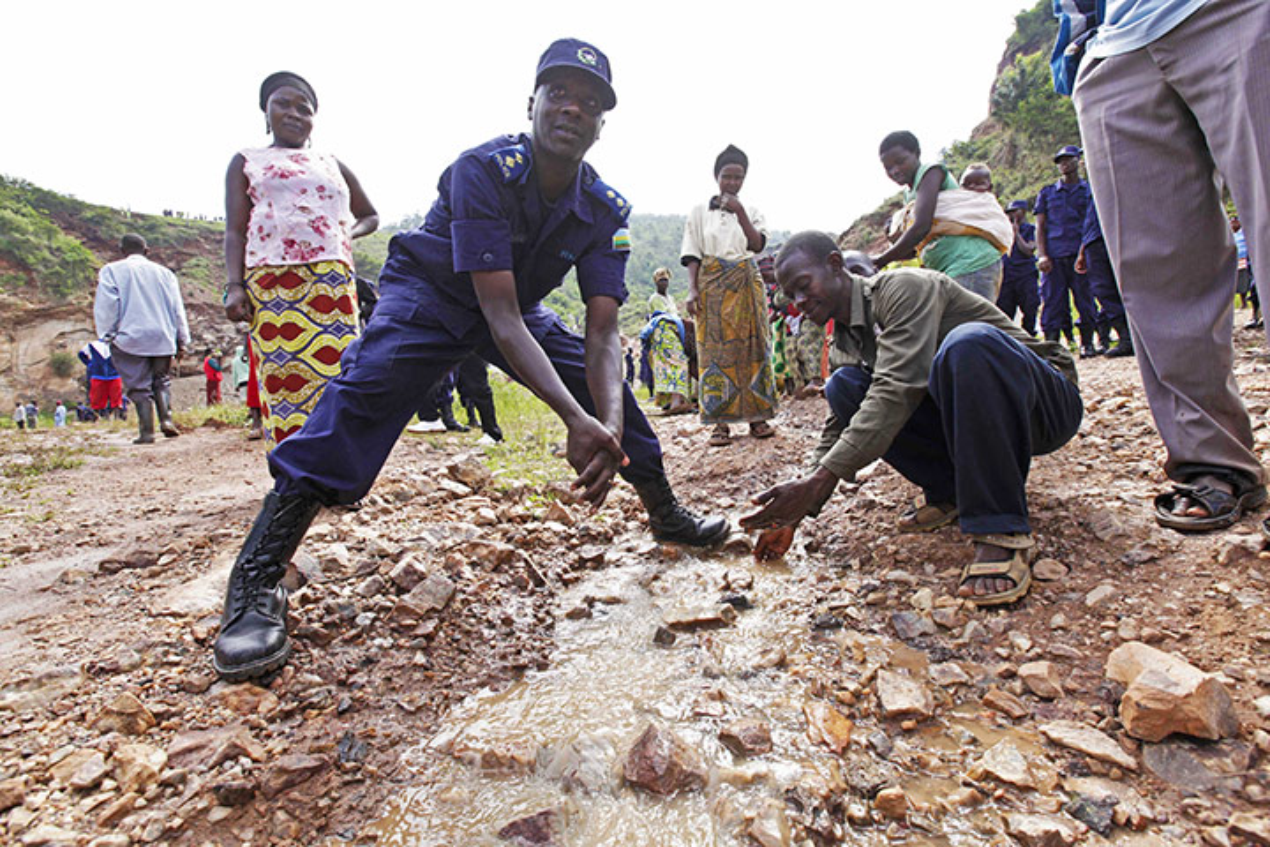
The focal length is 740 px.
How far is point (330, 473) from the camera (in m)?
1.382
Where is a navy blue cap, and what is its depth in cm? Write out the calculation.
Pixel: (579, 62)
Opposite edges: (547, 48), (616, 94)
Apparent span = sqrt((616 - 547)^2 + (94 - 48)^2) = 83 px
True span: about 15.9 cm
Depth = focal length * true span / apparent span = 740 * 15.9 / 83 = 141.8 cm
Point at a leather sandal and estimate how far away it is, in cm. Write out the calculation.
Pixel: (1210, 503)
Opposite edges: (1156, 512), (1265, 498)
Apparent span = sqrt((1265 - 1156)^2 + (512 - 498)^2) = 110 px
True span: about 20.5 cm
Depth = focal length * true span / apparent span = 740 * 20.5 / 110 = 137.9 cm
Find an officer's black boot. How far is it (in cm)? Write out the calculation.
Pixel: (261, 592)
Opposite edges: (235, 682), (290, 494)
Apparent span = sqrt((290 - 235)^2 + (682 - 494)^2) = 196 px
True span: about 35.5 cm
Depth = focal length * true span / apparent span = 740 * 35.5 / 196 = 134.0 cm
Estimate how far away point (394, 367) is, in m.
1.468
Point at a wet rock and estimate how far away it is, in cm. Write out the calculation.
Pixel: (1168, 696)
Opposite edges: (1106, 664), (1237, 731)
Apparent span = sqrt((1237 - 1106)^2 + (731 - 664)^2) = 147 px
True span: about 19.9 cm
Depth = focal length * true span / apparent span = 740 * 19.9 / 147 = 100.2 cm
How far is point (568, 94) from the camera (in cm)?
143.1
